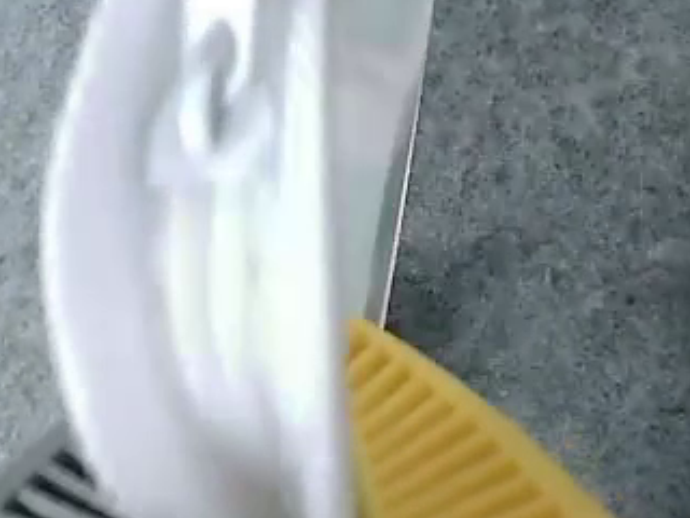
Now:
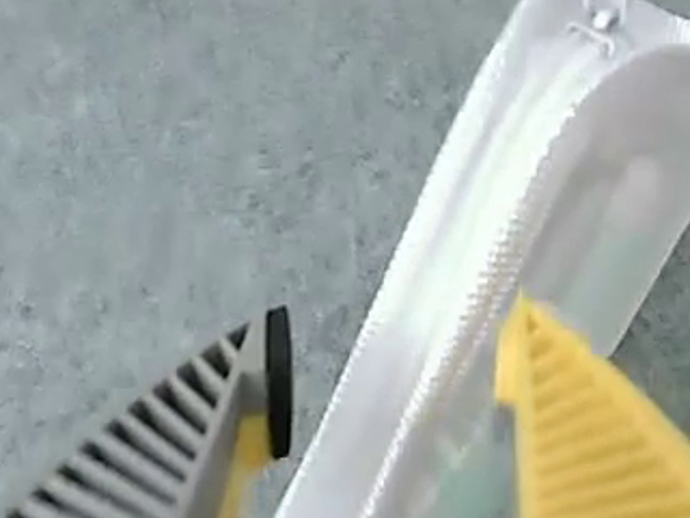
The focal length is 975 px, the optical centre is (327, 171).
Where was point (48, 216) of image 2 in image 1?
out of view
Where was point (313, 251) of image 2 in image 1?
out of view
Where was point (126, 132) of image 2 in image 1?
out of view
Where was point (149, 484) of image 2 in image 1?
on the gripper
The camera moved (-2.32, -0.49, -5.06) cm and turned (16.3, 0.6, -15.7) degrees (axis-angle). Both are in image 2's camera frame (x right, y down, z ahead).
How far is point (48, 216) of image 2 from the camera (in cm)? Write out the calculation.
Same point in image 1: out of view, so can't triangulate
Depth ≈ 42.2 cm
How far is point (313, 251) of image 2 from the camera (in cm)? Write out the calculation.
Same point in image 1: out of view, so can't triangulate
Depth ≈ 38.7 cm
